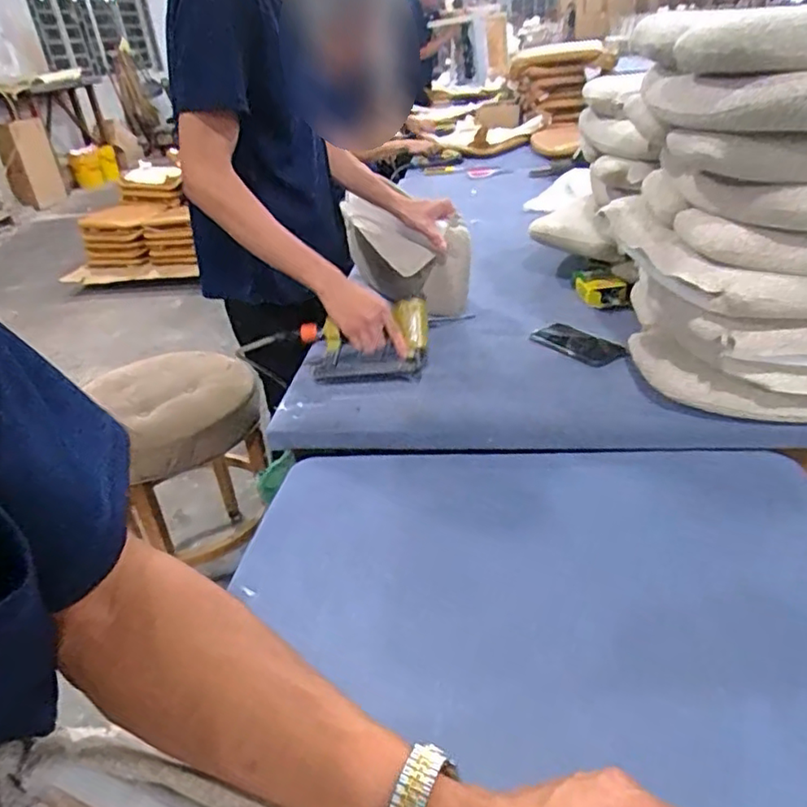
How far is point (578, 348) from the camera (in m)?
1.098
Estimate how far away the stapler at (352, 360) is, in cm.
104.6
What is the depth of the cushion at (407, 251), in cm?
130.4
